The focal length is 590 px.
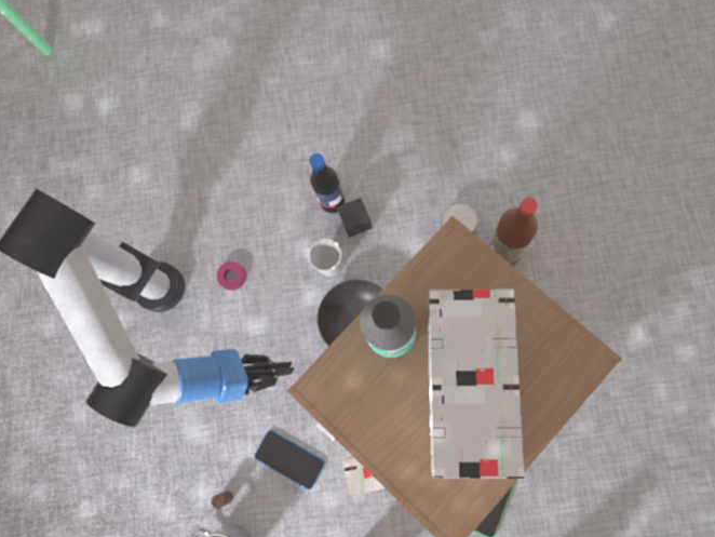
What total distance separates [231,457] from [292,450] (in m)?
0.135

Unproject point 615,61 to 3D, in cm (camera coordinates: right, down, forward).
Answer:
(62.4, -50.2, 142.2)

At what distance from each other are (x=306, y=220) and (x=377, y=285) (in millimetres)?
245

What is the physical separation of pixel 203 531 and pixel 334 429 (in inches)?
25.44

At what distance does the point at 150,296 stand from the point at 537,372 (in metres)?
0.899

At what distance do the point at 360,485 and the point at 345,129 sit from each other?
0.831m

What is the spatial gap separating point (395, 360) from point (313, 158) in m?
0.558

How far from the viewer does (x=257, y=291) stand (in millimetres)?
1366

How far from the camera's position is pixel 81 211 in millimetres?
1459

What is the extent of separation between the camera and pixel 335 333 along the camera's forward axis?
1.312m

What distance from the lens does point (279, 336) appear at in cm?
133.5

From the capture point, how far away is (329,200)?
1.314 meters

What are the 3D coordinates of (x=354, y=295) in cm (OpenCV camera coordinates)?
(-0.6, 6.1, 133.0)

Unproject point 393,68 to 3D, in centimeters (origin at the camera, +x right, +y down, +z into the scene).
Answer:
(9.0, -49.5, 147.4)

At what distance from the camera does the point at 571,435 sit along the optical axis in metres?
1.221

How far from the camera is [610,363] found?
2.399 feet

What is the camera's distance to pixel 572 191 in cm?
135.2

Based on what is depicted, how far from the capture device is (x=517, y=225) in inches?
43.51
